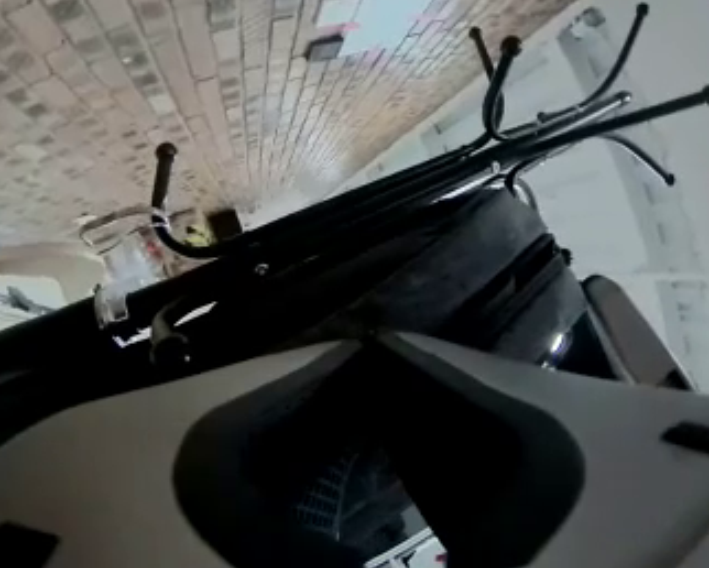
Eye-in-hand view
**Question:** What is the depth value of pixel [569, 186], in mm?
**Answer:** I'd say 1757 mm.

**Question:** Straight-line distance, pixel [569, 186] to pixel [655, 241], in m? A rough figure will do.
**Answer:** My estimate is 0.60 m.

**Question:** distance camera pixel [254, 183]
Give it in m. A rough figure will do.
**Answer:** Maybe 1.95 m.

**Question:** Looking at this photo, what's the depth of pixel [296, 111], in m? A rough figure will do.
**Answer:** Its depth is about 1.04 m.

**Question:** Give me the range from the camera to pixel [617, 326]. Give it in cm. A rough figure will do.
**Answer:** The camera is 18 cm from pixel [617, 326].

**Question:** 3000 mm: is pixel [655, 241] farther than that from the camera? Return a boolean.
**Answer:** False

